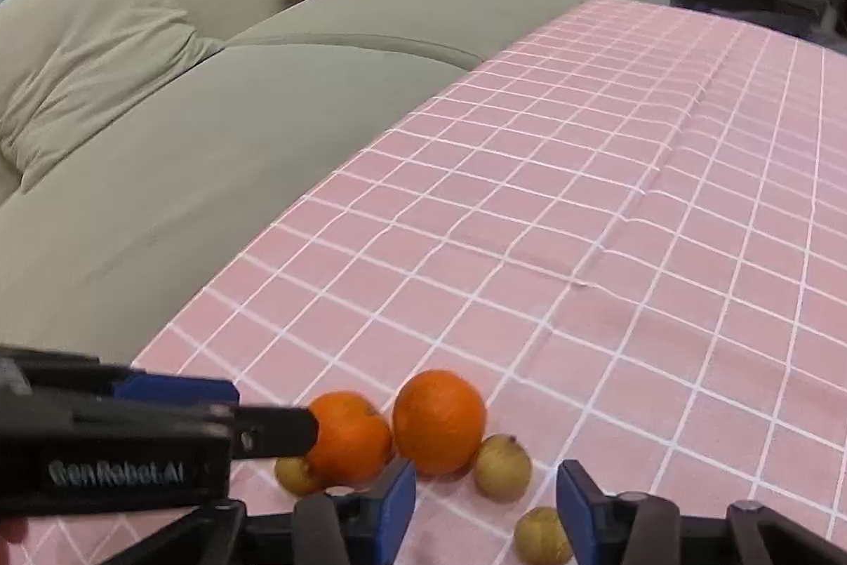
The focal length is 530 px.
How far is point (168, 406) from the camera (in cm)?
12.7
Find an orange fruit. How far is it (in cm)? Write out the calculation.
Pixel: (438, 410)
Endpoints: (439, 370), (439, 474)
Span in pixels = 474 - 370 = 104 px
Real span ≈ 4.7 cm
Depth = focal length * real span / span in pixels = 530 * 4.7 / 104 = 24.0 cm
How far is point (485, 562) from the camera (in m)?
0.217
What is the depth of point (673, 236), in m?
0.337
